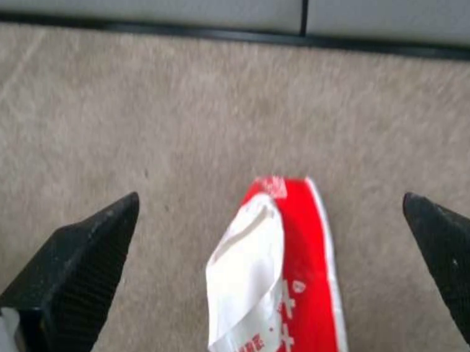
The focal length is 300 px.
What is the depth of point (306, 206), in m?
0.24
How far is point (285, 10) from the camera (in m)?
0.32
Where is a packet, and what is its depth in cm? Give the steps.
Pixel: (298, 297)
Endpoints: (207, 299), (337, 282)
Size in the image = √((337 − 207)² + (299 − 282)²) = 131 px
Actual size ≈ 9.3 cm
Depth = focal length × actual size / size in the image = 300 × 9.3 / 131 = 21.3 cm
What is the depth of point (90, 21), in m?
0.40
